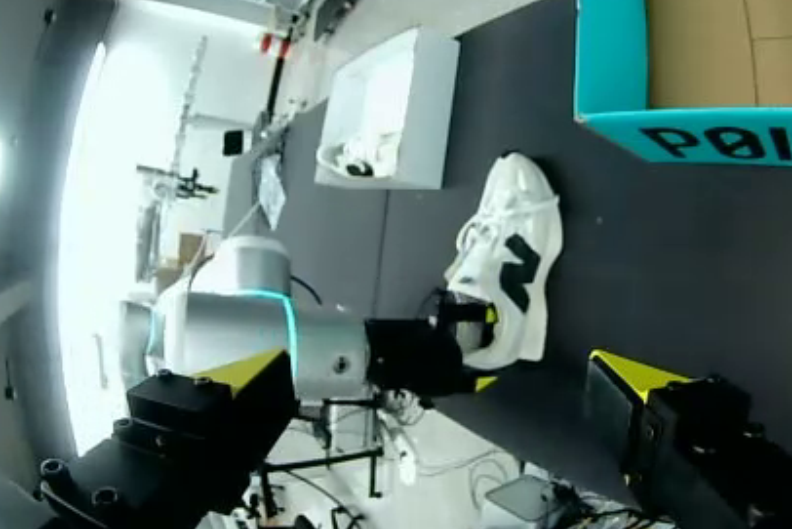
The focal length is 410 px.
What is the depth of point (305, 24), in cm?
465.4
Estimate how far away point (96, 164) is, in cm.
345.4
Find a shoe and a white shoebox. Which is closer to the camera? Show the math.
Shoe: at (510, 241), depth ≈ 50.6 cm
White shoebox: at (389, 92), depth ≈ 90.9 cm
Compare the depths: 50.6 < 90.9
Closer: shoe
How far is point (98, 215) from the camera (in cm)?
346.2
